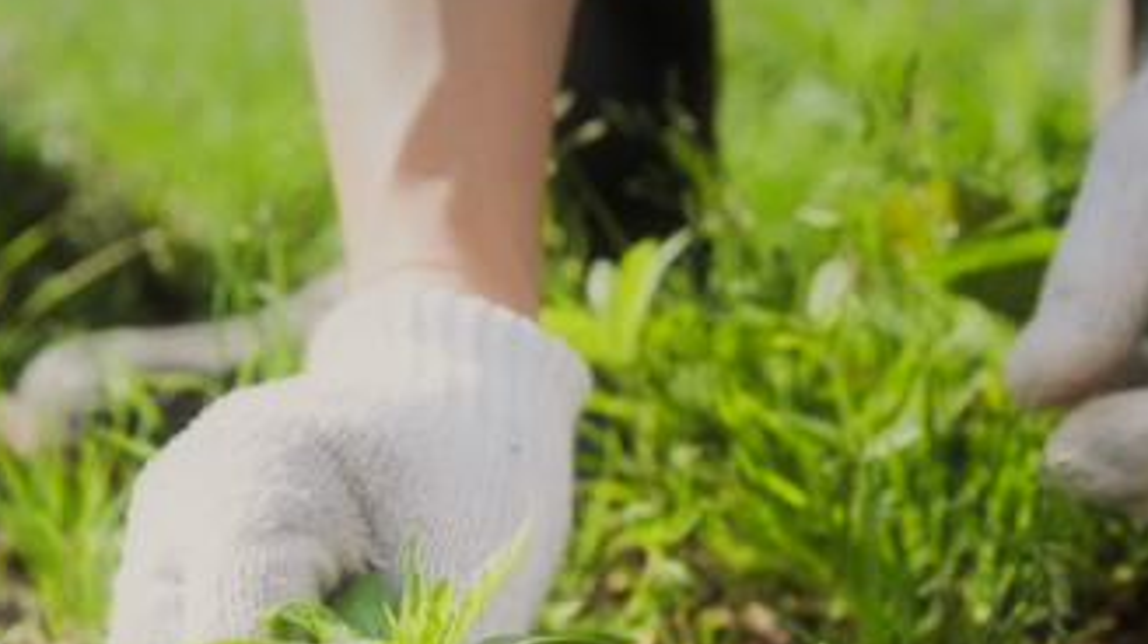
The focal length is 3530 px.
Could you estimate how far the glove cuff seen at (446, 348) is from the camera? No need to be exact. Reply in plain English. The glove cuff seen at (446, 348) lies at roughly 90 cm from the camera.
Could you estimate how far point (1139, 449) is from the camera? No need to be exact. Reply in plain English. Point (1139, 449) lies at roughly 93 cm from the camera.
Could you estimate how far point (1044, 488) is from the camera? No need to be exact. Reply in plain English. Point (1044, 488) lies at roughly 97 cm from the camera.
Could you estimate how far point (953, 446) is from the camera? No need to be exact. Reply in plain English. Point (953, 446) lies at roughly 102 cm from the camera.
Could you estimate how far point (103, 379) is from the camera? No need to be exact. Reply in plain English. Point (103, 379) lies at roughly 111 cm from the camera.
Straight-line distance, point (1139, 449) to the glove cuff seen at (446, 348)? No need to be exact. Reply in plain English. Straight-line distance, point (1139, 449) to the glove cuff seen at (446, 348): 19 cm.
